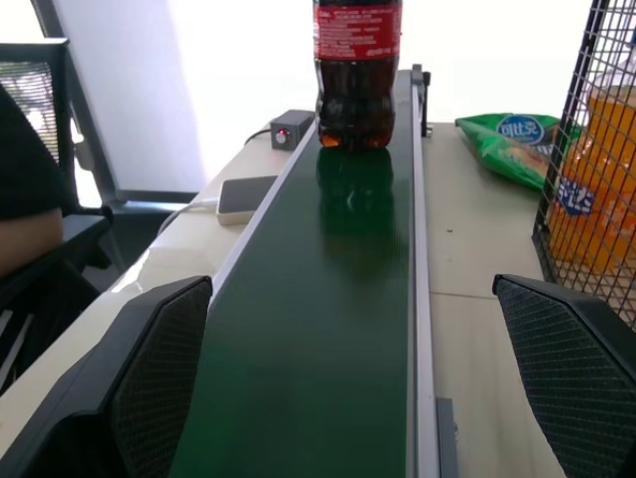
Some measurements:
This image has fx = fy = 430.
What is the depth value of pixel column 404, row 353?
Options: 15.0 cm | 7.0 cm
15.0 cm
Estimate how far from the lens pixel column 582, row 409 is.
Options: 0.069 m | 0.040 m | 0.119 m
0.069 m
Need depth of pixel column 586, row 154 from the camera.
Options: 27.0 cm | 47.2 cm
27.0 cm
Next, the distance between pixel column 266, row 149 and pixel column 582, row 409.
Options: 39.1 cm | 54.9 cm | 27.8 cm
54.9 cm
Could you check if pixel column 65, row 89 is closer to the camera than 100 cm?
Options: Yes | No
Yes
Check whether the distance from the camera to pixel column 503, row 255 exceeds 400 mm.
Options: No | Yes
No
